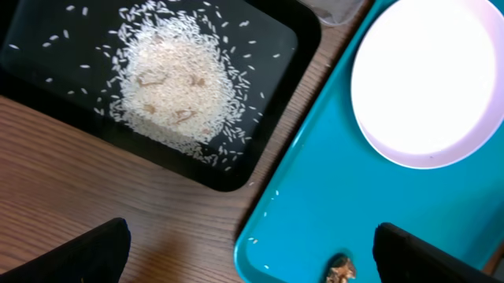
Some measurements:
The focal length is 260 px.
in the photo, does the teal tray seen at (339, 191) have to go down or up to get to the black tray seen at (39, 97)? Format: JSON -> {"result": "up"}
Are the fingertips left or right of the black tray seen at (39, 97) from this viewpoint? Format: JSON -> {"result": "right"}
Taking the black tray seen at (39, 97) as reference, does the teal tray seen at (339, 191) lie to the right or left of it in the picture? Format: JSON -> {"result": "right"}
